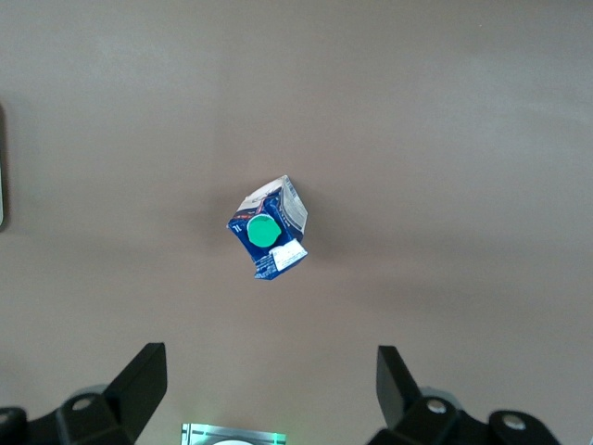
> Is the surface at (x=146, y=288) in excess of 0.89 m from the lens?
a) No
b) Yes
a
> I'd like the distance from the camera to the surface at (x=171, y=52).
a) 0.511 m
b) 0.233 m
a
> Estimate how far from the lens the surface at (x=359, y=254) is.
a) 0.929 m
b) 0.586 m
b
